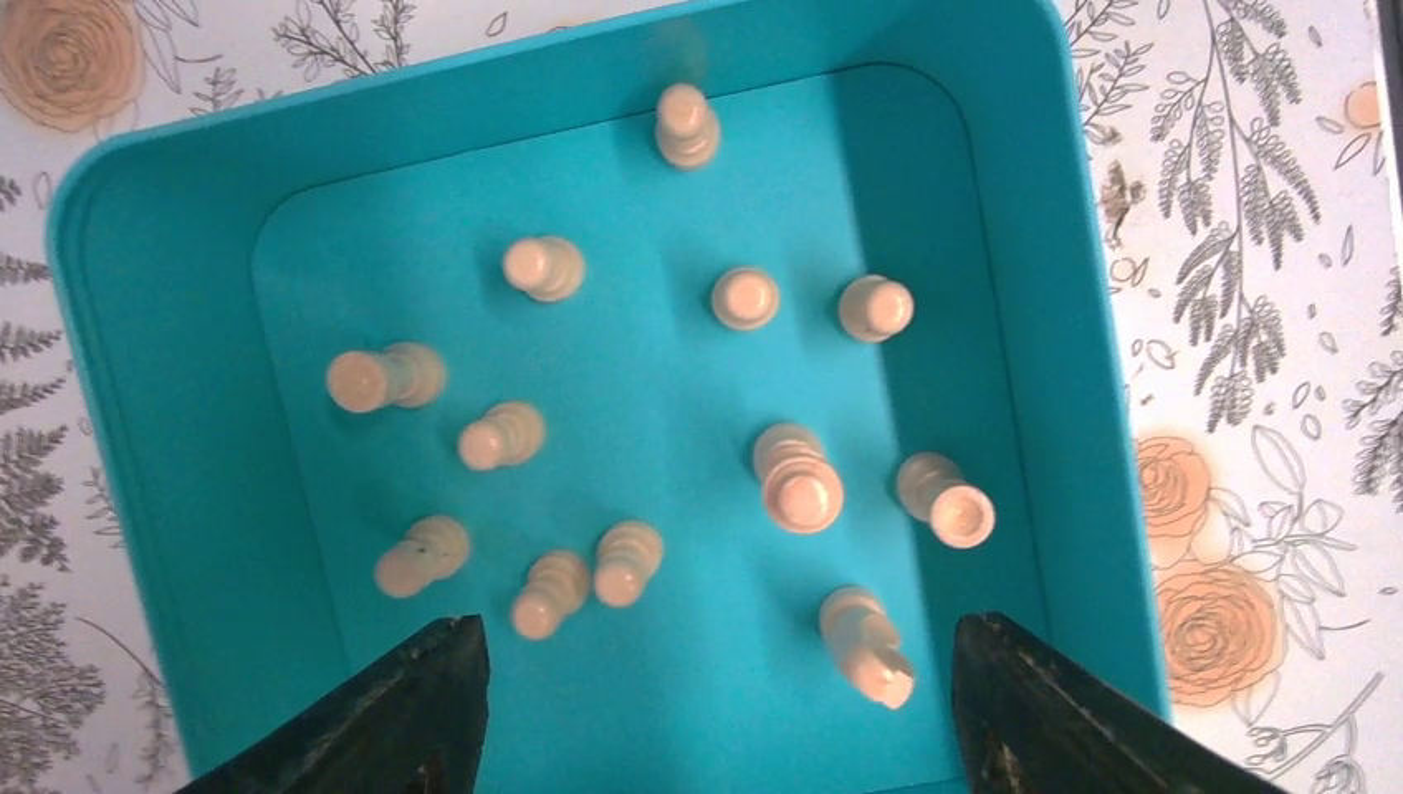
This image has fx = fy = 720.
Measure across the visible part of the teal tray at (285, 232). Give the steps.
Actual span ≈ 18.4 cm
Opposite edges: (120, 510), (1113, 349)
Apparent span = √((1113 - 120)² + (510 - 349)²) = 1006 px
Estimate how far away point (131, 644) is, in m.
0.20
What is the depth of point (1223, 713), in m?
0.19
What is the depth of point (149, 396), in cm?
14.2
